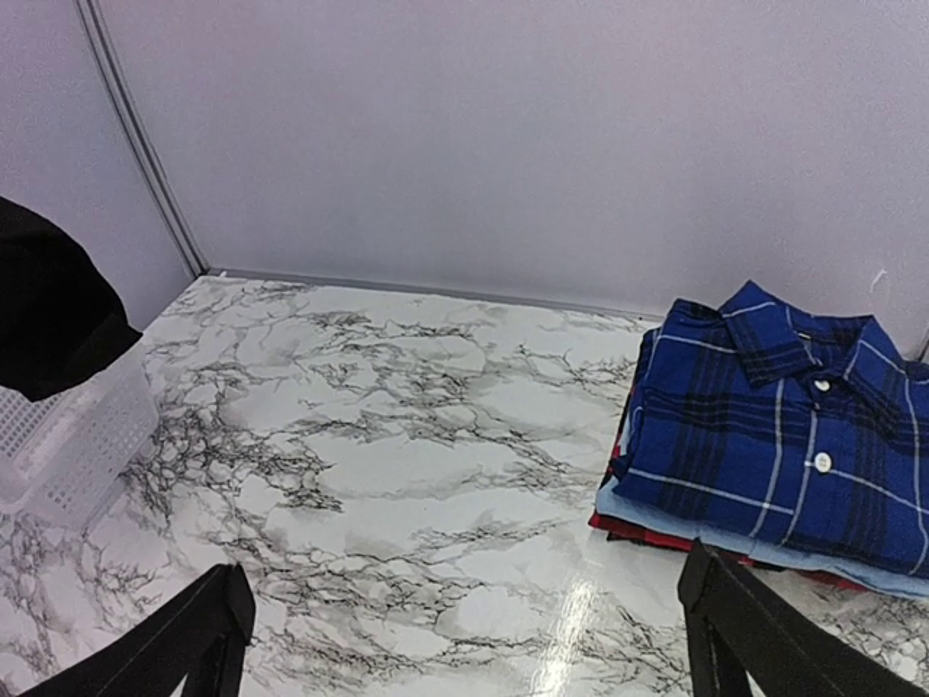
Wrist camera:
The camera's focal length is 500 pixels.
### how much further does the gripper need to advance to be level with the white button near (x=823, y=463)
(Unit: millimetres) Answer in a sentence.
The white button near (x=823, y=463) is 128 mm ahead.

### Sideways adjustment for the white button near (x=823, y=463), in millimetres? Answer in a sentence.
I'd say 233 mm right.

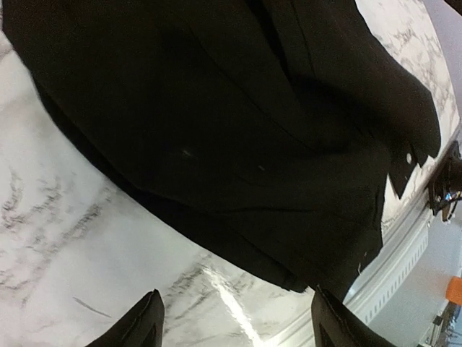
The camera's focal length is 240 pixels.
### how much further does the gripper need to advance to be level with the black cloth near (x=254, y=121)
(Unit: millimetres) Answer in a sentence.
The black cloth near (x=254, y=121) is 98 mm ahead.

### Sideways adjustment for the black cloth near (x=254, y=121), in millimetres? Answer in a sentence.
I'd say 11 mm right.

